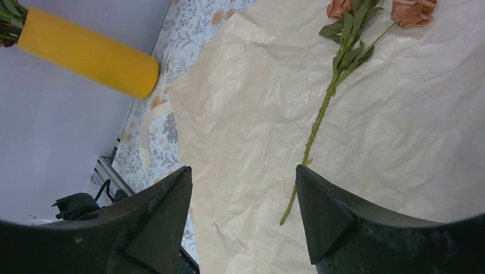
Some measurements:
**Judging by the image, how wide do you think the yellow vase near column 59, row 41 is? Give it in m. Round it. Tell me briefly.**
The real width of the yellow vase near column 59, row 41 is roughly 0.10 m.

**Let me know the depth of the yellow vase near column 59, row 41. Give it in m. Round it. Tell me briefly.**
Looking through the camera, the yellow vase near column 59, row 41 is about 0.49 m away.

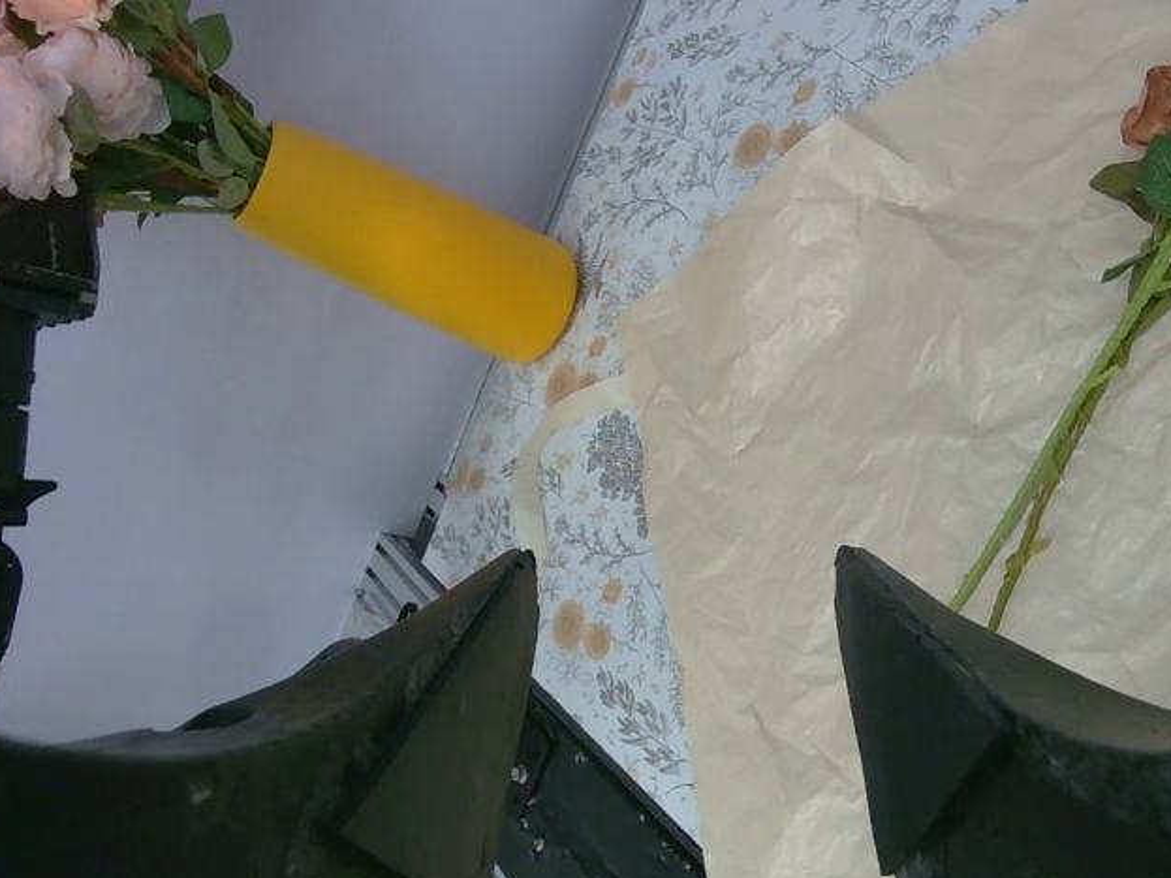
**Let me know the depth of the yellow vase near column 435, row 254. Give it in m. Round it. Tell me briefly.**
Looking through the camera, the yellow vase near column 435, row 254 is about 0.66 m away.

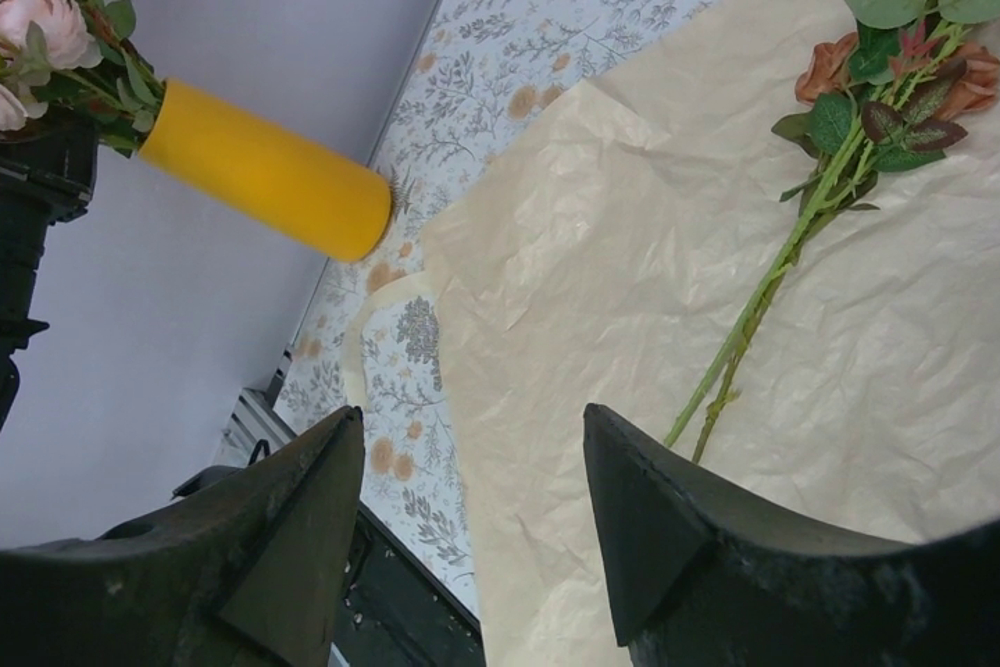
**Let me know the depth of the yellow vase near column 292, row 184. Give it in m. Round it. Tell me briefly.**
Looking through the camera, the yellow vase near column 292, row 184 is about 0.66 m away.

